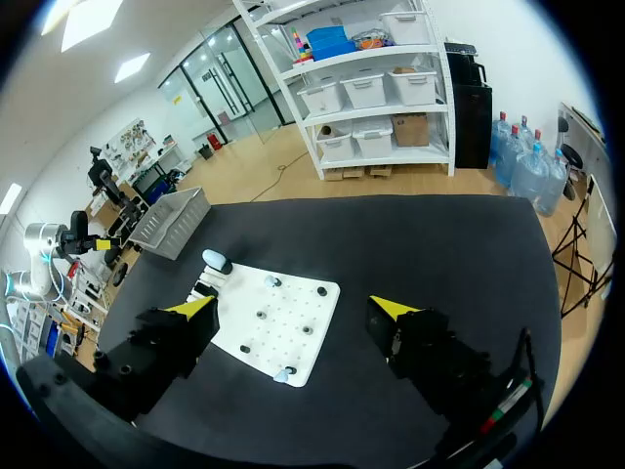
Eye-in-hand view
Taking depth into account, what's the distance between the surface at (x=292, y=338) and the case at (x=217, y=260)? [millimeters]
198 mm
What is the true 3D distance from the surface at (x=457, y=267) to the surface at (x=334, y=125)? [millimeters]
1480 mm
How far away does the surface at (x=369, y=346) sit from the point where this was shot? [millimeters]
217 mm
